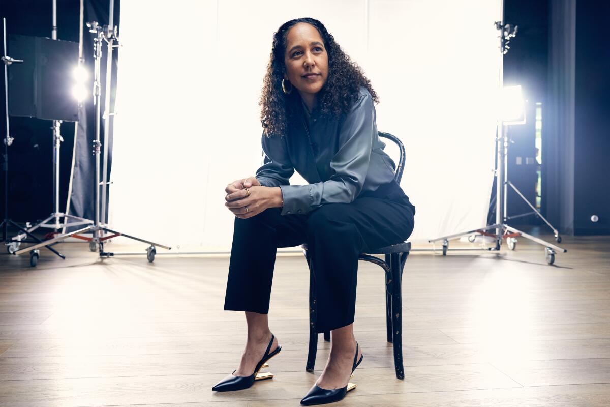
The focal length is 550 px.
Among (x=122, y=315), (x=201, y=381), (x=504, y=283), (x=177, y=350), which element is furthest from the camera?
(x=504, y=283)

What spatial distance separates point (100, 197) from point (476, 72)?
3.16 meters

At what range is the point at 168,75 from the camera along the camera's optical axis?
366 centimetres

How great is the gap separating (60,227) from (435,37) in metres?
2.96

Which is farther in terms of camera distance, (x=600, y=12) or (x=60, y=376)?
(x=600, y=12)

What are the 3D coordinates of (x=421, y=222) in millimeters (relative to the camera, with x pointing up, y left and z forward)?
(-136, -831, 3932)

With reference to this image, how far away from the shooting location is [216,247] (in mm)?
4324

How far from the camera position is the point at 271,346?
4.86ft

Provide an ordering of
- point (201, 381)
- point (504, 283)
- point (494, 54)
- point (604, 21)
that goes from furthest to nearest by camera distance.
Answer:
point (604, 21)
point (494, 54)
point (504, 283)
point (201, 381)

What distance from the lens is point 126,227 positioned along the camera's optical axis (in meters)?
3.68

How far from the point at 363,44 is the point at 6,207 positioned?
2.85m

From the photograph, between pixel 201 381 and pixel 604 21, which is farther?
pixel 604 21

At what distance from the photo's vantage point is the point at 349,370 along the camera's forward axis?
137 centimetres

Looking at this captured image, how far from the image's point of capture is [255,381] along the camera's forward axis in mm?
1467

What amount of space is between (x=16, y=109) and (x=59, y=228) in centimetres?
87

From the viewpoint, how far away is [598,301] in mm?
2381

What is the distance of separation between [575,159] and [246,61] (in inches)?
130

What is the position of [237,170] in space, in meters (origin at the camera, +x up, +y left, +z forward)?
(0.22, 0.46, 3.72)

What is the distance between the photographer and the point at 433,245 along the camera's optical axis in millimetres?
4156

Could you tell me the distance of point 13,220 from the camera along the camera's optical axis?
18.1 ft

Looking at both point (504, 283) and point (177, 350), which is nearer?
point (177, 350)

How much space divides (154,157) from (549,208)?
397 centimetres

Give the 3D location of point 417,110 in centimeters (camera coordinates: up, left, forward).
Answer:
(65, -79, 389)
